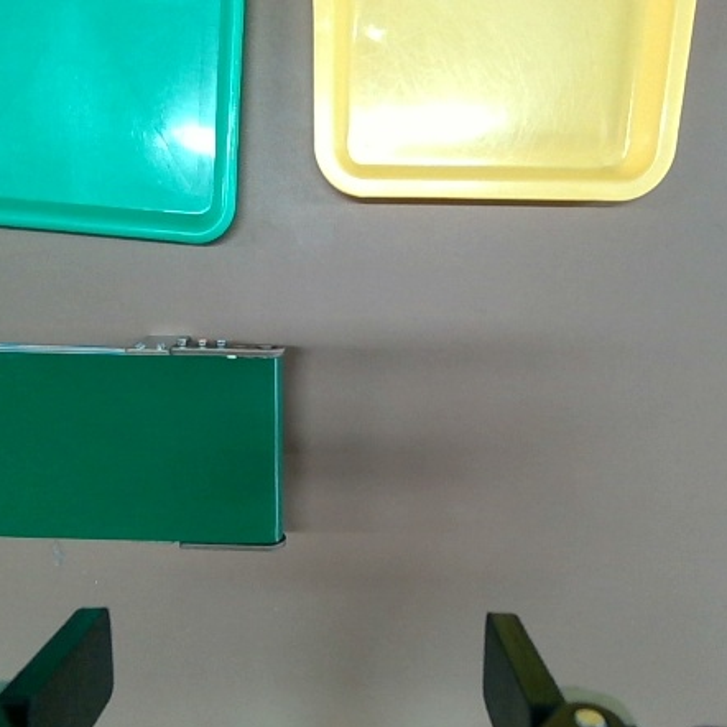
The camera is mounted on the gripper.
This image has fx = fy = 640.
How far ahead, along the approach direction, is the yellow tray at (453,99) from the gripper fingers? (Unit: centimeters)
Around 34.6 centimeters.
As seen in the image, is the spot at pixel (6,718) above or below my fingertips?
Below.
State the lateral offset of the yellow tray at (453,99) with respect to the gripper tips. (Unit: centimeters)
Right by 9.5 centimeters.
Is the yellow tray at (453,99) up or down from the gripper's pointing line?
Up.
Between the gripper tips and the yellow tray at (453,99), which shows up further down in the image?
The gripper tips.
